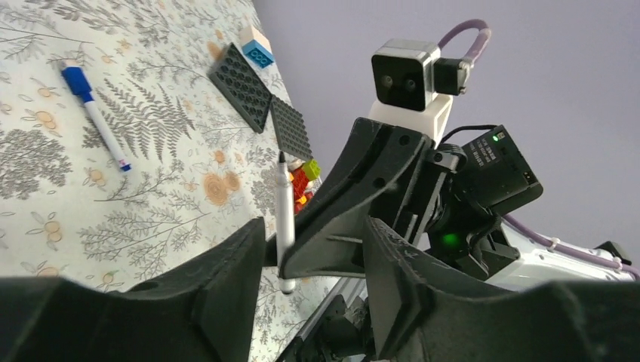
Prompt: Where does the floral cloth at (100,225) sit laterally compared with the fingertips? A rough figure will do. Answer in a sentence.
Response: For the fingers to line up with the floral cloth, the hand should shift 19 centimetres to the left.

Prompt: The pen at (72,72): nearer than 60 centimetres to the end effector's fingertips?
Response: Yes

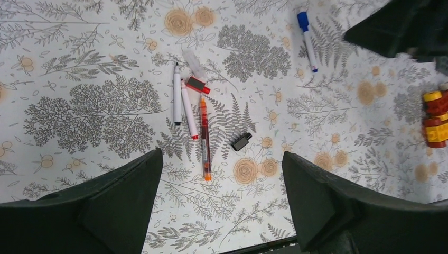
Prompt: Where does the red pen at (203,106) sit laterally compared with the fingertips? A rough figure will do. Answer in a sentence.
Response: For the fingers to line up with the red pen at (203,106), the hand should shift 3 centimetres to the left.

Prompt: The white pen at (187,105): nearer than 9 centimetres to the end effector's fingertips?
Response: No

